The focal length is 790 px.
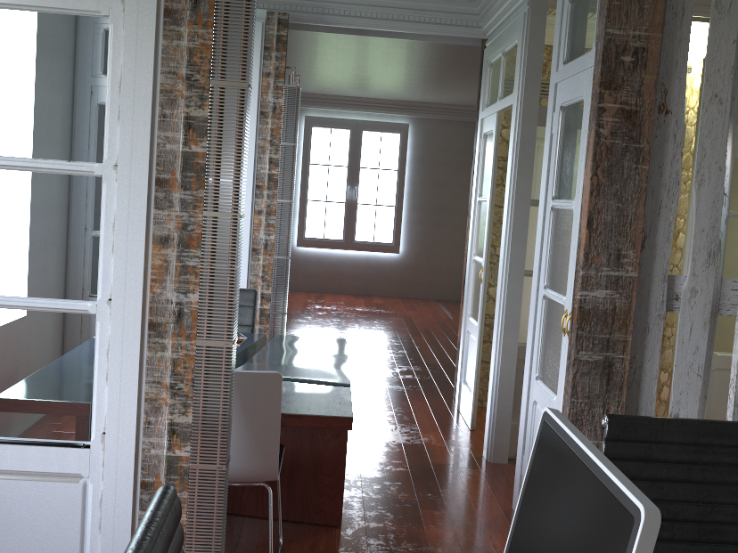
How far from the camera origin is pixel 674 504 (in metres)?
2.16

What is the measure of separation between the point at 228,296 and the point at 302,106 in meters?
9.77

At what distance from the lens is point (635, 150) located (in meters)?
2.38

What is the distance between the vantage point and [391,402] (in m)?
6.07

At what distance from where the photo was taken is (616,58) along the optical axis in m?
2.34

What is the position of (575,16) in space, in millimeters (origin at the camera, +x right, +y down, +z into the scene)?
(960, -1210, 3630)

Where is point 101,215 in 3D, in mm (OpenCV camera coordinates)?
(-832, -192, 2458)

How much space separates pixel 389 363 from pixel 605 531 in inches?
251

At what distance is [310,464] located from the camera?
3.75 metres

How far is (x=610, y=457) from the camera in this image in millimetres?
2162

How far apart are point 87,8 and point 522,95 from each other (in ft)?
9.35

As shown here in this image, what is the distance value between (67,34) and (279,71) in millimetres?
3135

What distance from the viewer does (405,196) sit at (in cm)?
1213

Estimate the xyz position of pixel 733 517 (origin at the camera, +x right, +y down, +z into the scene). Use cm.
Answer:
(99, 66, 216)

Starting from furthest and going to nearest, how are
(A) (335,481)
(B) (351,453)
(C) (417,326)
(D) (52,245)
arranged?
(C) (417,326)
(B) (351,453)
(A) (335,481)
(D) (52,245)

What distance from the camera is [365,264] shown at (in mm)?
12217

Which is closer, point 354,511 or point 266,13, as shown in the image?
point 354,511

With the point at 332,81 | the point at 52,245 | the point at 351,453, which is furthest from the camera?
the point at 332,81

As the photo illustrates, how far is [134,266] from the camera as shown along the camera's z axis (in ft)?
8.05

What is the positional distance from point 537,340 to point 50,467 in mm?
2302

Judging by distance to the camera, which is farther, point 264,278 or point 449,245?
point 449,245

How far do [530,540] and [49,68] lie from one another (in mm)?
1956

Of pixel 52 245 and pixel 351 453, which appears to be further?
pixel 351 453
